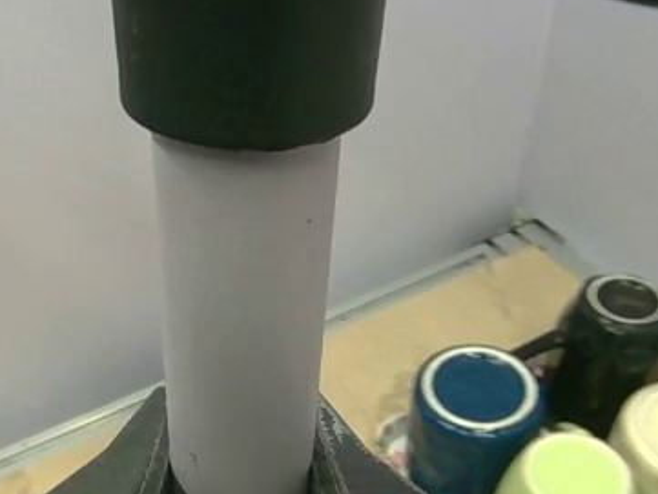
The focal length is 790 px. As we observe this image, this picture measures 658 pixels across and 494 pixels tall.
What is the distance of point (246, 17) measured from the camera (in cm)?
6.4

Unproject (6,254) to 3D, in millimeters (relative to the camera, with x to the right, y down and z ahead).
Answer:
(-227, 5, 538)

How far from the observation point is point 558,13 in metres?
0.696

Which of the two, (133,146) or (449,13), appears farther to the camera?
(449,13)

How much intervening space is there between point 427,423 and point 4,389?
0.334 metres

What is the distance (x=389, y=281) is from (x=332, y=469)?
0.680 meters

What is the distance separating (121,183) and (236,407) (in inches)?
19.48

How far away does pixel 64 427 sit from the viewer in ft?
2.040

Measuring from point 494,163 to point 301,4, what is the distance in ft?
2.359

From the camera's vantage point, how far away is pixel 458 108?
700 mm

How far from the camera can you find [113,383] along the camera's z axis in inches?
25.94

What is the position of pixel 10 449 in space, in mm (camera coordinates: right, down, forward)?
(-256, 162, 604)

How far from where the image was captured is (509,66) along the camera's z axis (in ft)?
2.317

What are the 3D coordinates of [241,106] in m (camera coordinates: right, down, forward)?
(-0.008, -0.012, 0.067)

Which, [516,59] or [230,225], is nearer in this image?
[230,225]

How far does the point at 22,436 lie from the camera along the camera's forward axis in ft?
2.088

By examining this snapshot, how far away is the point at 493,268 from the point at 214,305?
2.218ft

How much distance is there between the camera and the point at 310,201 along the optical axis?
0.077m

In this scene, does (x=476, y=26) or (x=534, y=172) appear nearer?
(x=476, y=26)

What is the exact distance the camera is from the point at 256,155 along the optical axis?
7.1 centimetres

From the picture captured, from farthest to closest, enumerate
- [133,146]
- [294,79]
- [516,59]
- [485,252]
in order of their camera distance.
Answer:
[485,252]
[516,59]
[133,146]
[294,79]

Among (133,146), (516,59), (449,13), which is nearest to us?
(133,146)

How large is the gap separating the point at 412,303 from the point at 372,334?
52mm
